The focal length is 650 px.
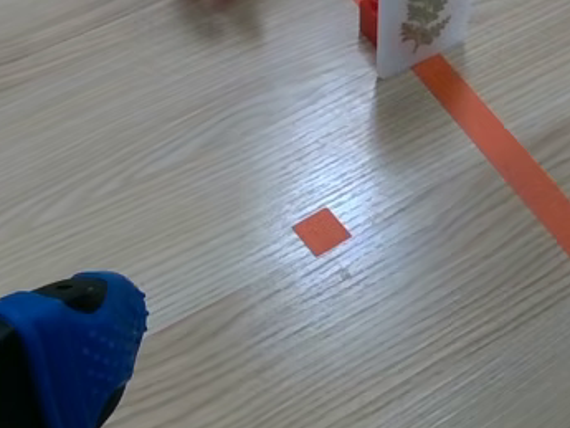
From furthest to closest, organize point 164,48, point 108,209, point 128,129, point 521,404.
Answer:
point 164,48 → point 128,129 → point 108,209 → point 521,404

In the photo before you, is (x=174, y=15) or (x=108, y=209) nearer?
(x=108, y=209)

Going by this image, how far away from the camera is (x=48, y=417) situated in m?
0.091

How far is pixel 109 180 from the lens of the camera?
0.317 metres

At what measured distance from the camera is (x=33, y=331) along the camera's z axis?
0.288 feet

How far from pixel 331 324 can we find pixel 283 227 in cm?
5.2

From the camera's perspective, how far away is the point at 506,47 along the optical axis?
0.339 m

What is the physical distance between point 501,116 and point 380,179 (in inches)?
2.80

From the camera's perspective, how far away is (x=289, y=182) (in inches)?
12.20

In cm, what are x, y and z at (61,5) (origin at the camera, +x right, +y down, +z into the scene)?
(-11.8, -11.1, 37.2)

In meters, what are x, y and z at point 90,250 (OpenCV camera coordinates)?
(-0.086, 0.017, 0.300)

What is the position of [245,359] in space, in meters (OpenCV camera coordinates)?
(-0.016, 0.061, 0.271)

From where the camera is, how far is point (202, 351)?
274mm

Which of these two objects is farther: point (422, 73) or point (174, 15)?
point (174, 15)

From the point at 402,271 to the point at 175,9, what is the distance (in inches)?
7.54

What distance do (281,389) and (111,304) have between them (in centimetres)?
17.3

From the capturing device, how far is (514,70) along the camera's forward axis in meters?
0.332

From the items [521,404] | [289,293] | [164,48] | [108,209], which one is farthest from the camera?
[164,48]

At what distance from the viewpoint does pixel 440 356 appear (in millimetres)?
265

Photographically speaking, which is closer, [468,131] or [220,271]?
[220,271]

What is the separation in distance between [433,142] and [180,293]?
0.456 feet

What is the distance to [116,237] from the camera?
303 millimetres

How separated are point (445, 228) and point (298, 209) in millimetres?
68
